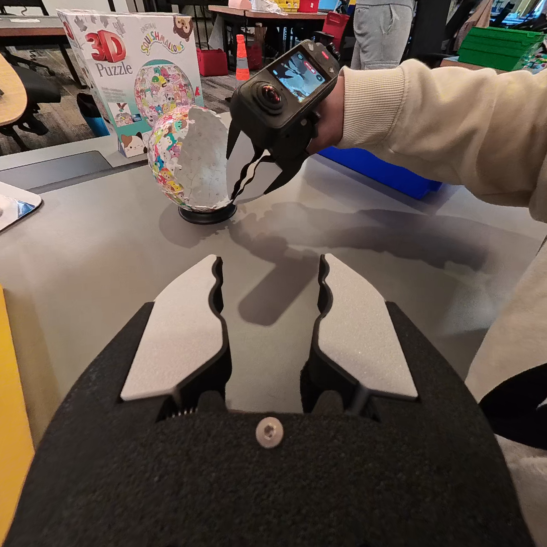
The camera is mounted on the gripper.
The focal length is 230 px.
(1) How do the half-built puzzle ball at 189,165 and the puzzle box at 133,73 compare, which is closer to the camera? Reply in plain English.
Solution: From the camera's viewpoint, the closer of the half-built puzzle ball at 189,165 and the puzzle box at 133,73 is the half-built puzzle ball.
(2) How do point 424,46 and point 156,390 compare, which is closer to the camera? Reply in plain English.
Solution: From the camera's viewpoint, the closer of point 424,46 and point 156,390 is point 156,390.
(3) How do point 213,232 and point 30,416 compare, which is closer to the camera? Reply in plain English.
Solution: From the camera's viewpoint, the closer of point 213,232 and point 30,416 is point 30,416.
(4) How do point 47,363 and point 29,163 compare, which is closer to the camera? Reply in plain English.
Solution: From the camera's viewpoint, the closer of point 47,363 and point 29,163 is point 47,363.
(5) Point 204,416 is how far from the camera in centimetres? Reply in plain English.
Solution: Point 204,416 sits 5.2 centimetres from the camera.
